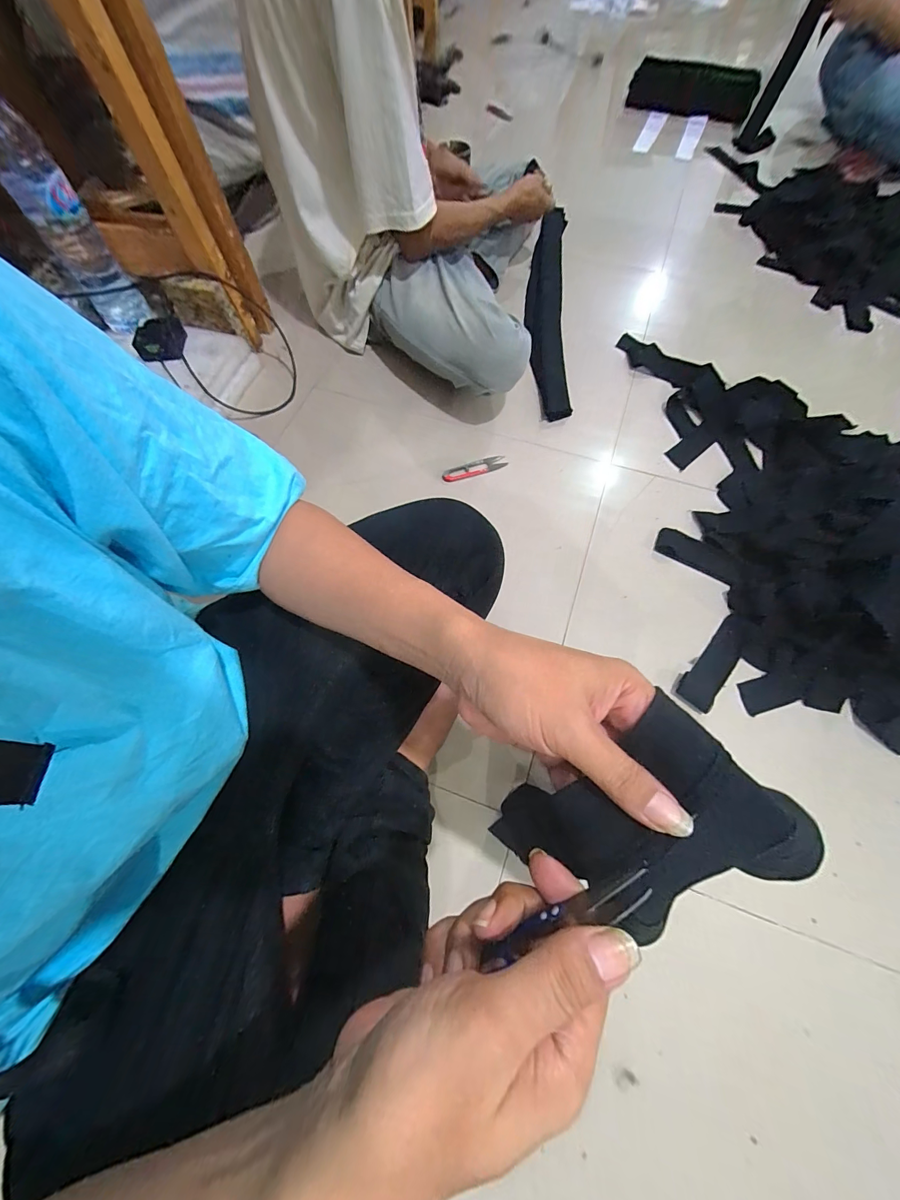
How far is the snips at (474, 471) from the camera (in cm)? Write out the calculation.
Edges: (442, 480), (508, 461)
Physical span ≈ 12.3 cm
Span in the image = √((508 − 442)² + (480 − 461)²) = 69 px
Focal length ≈ 390 px
Depth = focal length × physical span / span in the image = 390 × 12.3 / 69 = 69.5 cm
